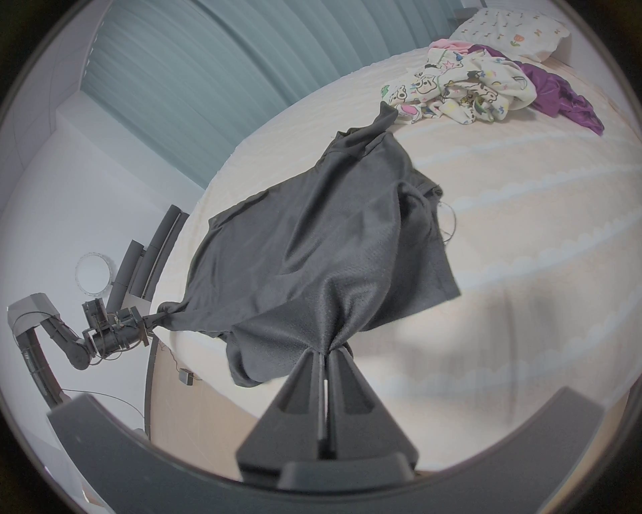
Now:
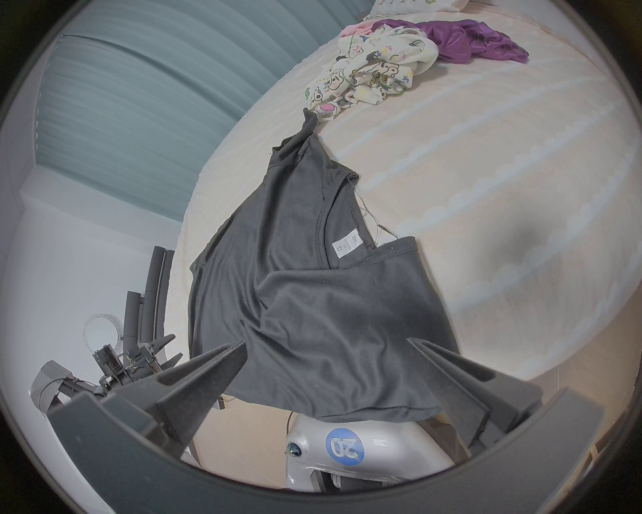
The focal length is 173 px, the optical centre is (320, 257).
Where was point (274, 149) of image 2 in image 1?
[339, 133]
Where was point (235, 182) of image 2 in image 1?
[276, 161]
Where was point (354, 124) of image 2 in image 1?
[437, 136]
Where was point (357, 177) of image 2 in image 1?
[441, 193]
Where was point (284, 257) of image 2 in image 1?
[327, 259]
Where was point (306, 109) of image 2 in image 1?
[385, 104]
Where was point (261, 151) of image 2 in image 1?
[314, 137]
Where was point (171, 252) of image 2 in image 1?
[185, 215]
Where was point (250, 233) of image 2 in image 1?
[285, 218]
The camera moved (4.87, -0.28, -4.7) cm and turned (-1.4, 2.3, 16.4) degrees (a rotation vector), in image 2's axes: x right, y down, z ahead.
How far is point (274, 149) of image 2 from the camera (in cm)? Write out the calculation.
Same point in image 1: (339, 133)
Lens distortion: too large to triangulate
Depth ≈ 30.2 cm
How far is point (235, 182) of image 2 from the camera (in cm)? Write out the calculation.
Same point in image 1: (276, 161)
Lens distortion: too large to triangulate
Depth ≈ 47.7 cm
